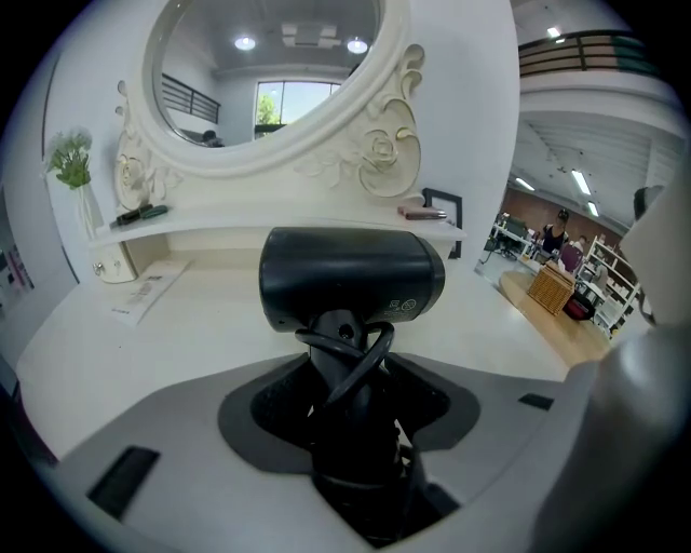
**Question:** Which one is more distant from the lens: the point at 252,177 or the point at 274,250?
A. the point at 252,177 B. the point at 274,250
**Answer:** A

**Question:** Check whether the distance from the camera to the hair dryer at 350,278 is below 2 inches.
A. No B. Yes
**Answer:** A

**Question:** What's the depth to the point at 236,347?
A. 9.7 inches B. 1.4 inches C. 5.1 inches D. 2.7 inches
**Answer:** C

